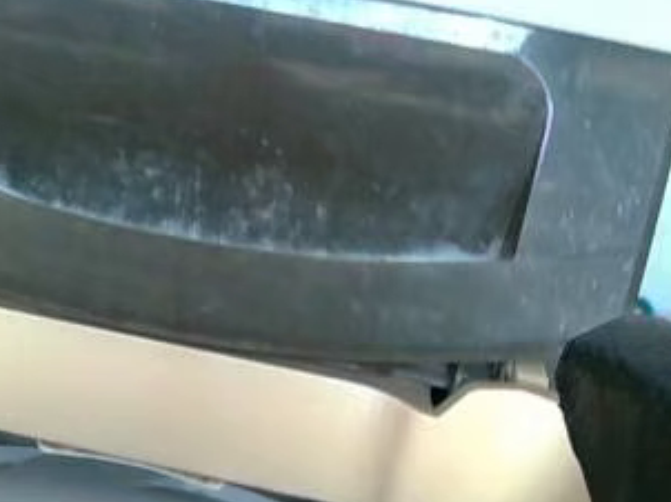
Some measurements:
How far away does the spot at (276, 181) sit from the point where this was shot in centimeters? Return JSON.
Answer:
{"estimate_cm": 44.1}
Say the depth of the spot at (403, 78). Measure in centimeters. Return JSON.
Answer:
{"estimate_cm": 43.3}
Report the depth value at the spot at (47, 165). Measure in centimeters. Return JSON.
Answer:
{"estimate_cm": 43.5}
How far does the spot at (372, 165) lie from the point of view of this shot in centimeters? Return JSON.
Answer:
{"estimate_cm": 44.0}
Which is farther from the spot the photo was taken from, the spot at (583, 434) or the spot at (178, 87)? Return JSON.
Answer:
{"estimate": "spot at (178, 87)"}
